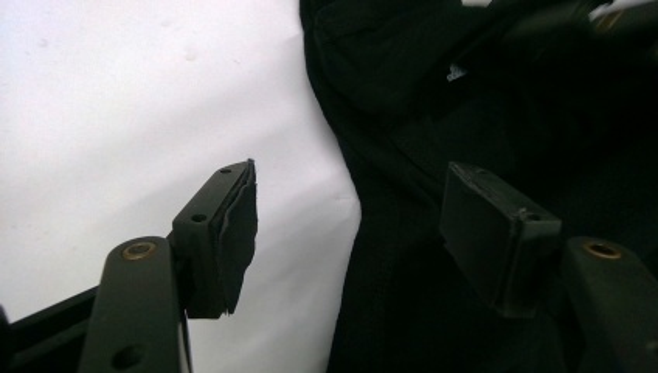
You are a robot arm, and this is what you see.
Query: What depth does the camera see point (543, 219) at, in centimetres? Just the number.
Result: 7.1
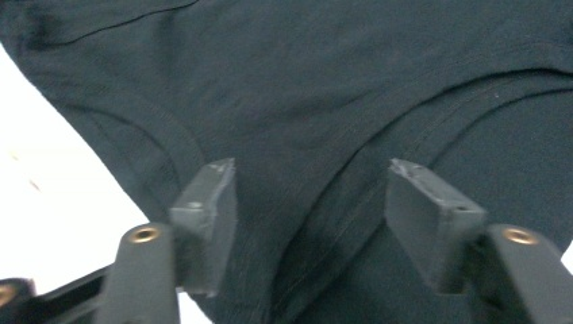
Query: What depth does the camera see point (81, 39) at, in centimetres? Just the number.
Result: 20.1
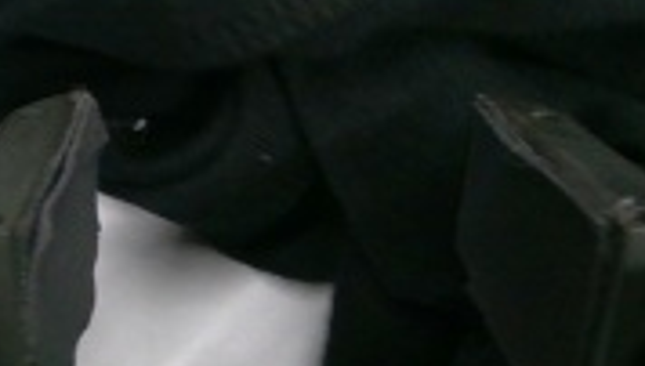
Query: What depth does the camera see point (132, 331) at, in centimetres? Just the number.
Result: 12.5
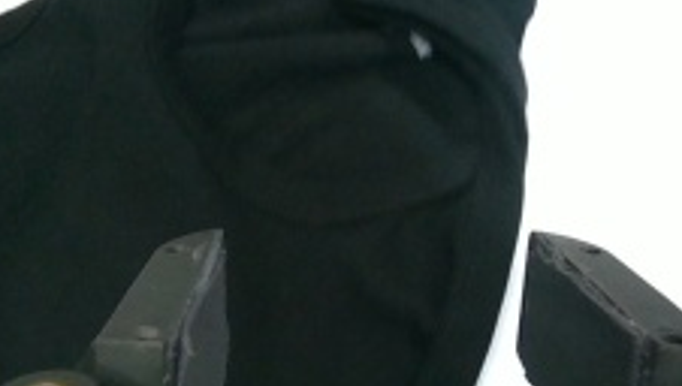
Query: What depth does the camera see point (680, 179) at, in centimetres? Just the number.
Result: 22.9
